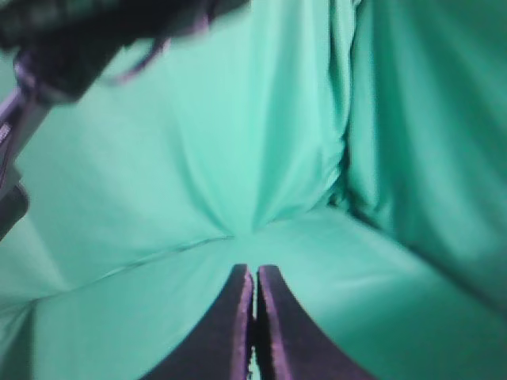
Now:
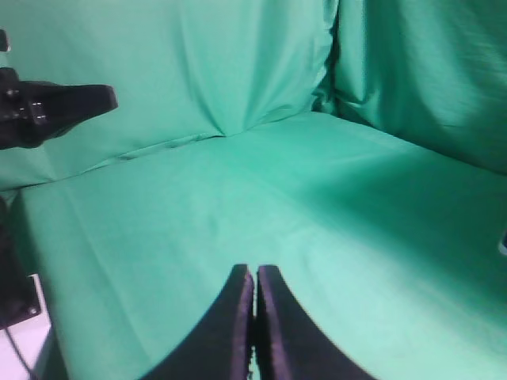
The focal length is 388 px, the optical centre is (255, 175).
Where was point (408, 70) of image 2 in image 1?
[418, 191]
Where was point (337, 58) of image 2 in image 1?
[349, 164]
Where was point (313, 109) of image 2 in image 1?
[329, 202]
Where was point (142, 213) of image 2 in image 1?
[133, 345]
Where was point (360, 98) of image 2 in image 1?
[374, 204]
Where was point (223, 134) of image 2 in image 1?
[232, 235]
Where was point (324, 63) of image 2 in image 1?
[336, 166]
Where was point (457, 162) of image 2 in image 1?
[470, 299]
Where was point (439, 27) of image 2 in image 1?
[447, 158]
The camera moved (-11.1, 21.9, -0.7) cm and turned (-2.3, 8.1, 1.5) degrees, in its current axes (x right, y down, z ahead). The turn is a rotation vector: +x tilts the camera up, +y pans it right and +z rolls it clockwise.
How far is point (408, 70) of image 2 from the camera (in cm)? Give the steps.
In image 1: (418, 191)
Lens distortion: small
Without the rotation = (418, 191) rotated by (2.3, -8.1, -1.5) degrees = (357, 172)
Parallax in y = 172 − 70 = 102 px
Pixels from centre = 172 − 175 = -3 px
Depth = (focal length × move down − pixels from centre × move ahead) ÷ parallax = (388 × 21.9 − (-3) × (-0.7)) ÷ 102 = (8497.2 − 2.1) ÷ 102 = 8495.1 ÷ 102 = 83.3 cm
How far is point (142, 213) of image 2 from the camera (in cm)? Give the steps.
In image 1: (133, 345)
Lens distortion: small
Without the rotation = (133, 345) rotated by (2.3, -8.1, -1.5) degrees = (77, 340)
Parallax in y = 340 − 213 = 127 px
Pixels from centre = 340 − 175 = 165 px
Depth = (focal length × move down − pixels from centre × move ahead) ÷ parallax = (388 × 21.9 − 165 × (-0.7)) ÷ 127 = (8497.2 − (-115.5)) ÷ 127 = 8612.7 ÷ 127 = 67.8 cm
